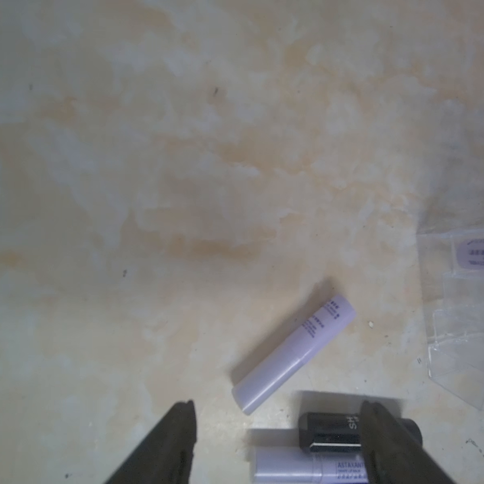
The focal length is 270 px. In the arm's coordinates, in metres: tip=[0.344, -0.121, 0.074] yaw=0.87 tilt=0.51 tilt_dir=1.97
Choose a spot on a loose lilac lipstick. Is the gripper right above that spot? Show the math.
Loose lilac lipstick: at (293, 353)
Spot straight below the gripper: (243, 348)
Gap right in the image ~ 0.026 m
Gap up in the image ~ 0.000 m
Image right, in the arm's axes = (cos(yaw), sin(yaw)) = (cos(0.87), sin(0.87)) = (0.645, 0.764)
Image up, in the arm's axes = (-sin(yaw), cos(yaw)) = (-0.764, 0.645)
Move = gap right * image right + gap up * image up = 0.026 * (0.645, 0.764) + 0.000 * (-0.764, 0.645) = (0.017, 0.020) m
Goal = tip + move = (0.344, -0.121) + (0.017, 0.020) = (0.361, -0.101) m
Distance to move = sqrt(0.017**2 + 0.020**2) = 0.026 m
Lined up (within 0.02 m)? 0.026 >= 0.02, so no
